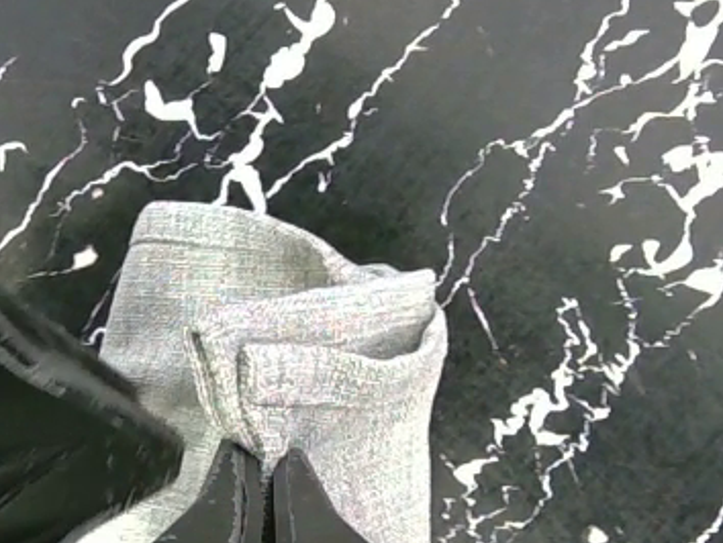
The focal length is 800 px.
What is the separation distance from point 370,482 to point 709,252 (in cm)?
12.4

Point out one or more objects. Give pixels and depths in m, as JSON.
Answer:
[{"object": "cloth", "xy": [331, 376], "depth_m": 0.144}]

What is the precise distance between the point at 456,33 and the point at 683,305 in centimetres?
9.6

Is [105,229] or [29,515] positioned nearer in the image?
[29,515]

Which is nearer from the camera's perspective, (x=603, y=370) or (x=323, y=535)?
(x=323, y=535)

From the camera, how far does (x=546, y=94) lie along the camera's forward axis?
0.755ft

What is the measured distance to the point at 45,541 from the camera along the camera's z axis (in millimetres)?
138

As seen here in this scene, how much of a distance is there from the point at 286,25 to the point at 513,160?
0.239 feet

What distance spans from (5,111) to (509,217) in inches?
5.62

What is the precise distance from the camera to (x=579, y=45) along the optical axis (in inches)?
9.19

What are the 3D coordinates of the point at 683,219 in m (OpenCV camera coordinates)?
(0.085, -0.013, 0.226)

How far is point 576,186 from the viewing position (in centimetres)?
22.6

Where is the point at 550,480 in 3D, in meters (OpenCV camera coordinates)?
(0.049, 0.055, 0.210)

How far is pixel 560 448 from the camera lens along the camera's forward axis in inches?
8.35

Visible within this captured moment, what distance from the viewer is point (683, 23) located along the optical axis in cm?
23.6

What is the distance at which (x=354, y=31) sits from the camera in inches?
9.08

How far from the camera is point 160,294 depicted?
19.5 cm

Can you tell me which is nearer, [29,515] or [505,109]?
[29,515]
